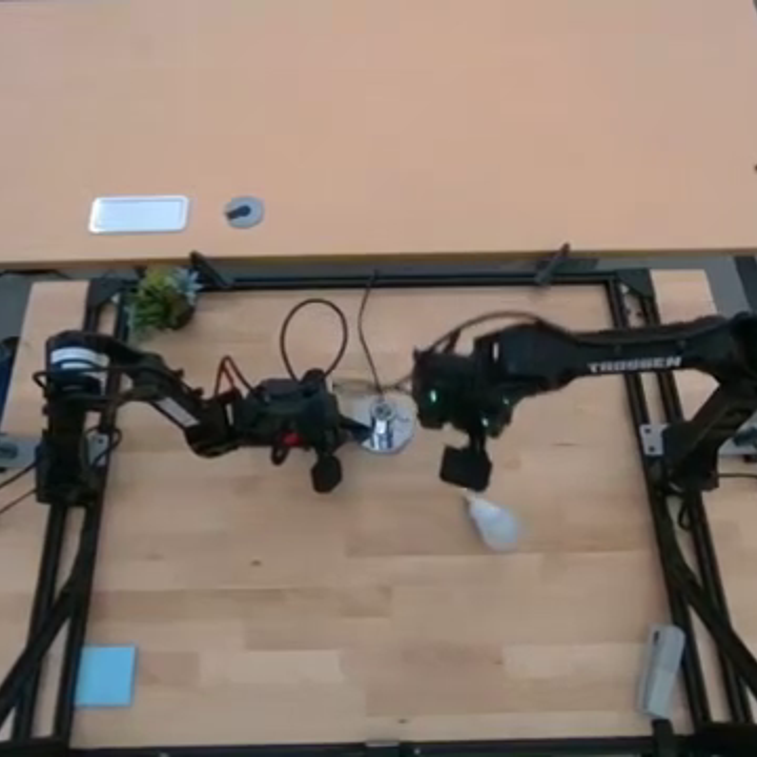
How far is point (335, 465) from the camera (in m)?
0.970
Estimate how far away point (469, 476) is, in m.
0.821
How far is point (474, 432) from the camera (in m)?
0.847
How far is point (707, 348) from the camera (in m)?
0.653
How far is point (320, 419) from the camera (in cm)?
94.7
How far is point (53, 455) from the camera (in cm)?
86.7
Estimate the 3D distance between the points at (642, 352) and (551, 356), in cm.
8.8
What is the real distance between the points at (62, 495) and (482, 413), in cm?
59.3
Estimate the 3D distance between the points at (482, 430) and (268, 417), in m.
0.284
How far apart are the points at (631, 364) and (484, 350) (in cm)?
15.6
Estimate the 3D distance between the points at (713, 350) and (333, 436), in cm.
53.9
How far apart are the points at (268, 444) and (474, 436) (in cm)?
30.4
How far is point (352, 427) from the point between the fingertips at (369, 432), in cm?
3.0
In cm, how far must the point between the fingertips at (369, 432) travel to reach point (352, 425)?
3.4
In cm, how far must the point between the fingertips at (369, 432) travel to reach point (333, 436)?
7.9
